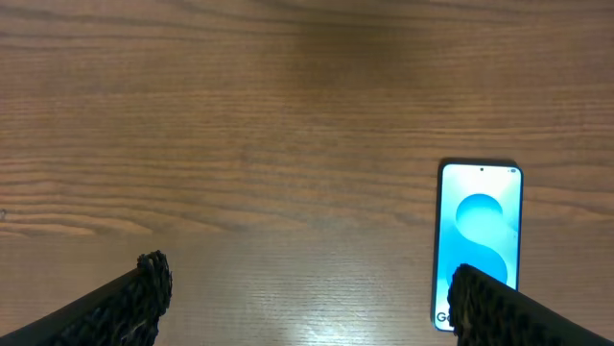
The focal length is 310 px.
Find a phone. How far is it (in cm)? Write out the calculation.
Pixel: (481, 183)
Edges: (436, 243), (519, 248)
Apparent size = √((519 − 436)² + (248 − 243)²) = 83 px
Real size ≈ 7.6 cm
Distance = focal length × real size / apparent size = 310 × 7.6 / 83 = 28.4 cm
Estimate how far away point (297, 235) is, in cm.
30.7
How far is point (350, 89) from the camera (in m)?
0.308
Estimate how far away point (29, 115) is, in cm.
32.5
